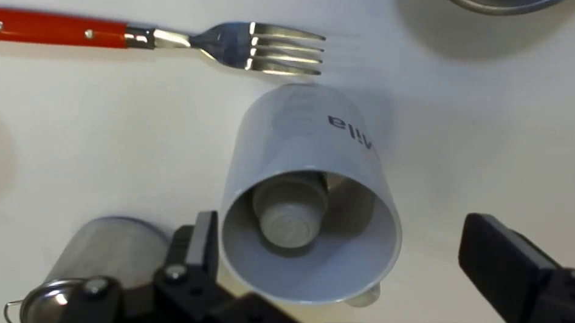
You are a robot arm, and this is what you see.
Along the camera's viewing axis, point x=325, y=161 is 18.8 cm out.
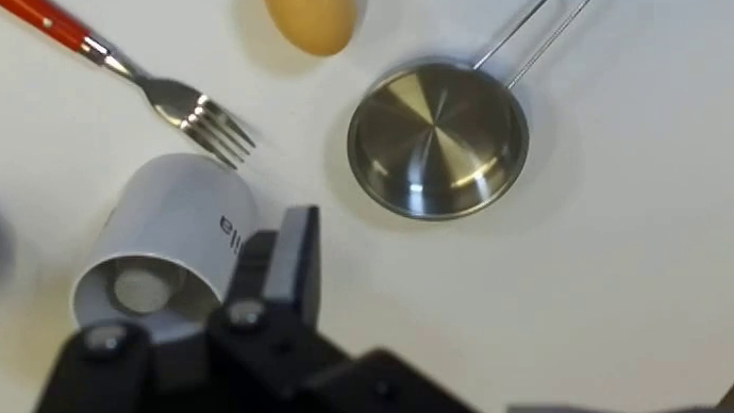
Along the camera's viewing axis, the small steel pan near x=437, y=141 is 42.5 cm out.
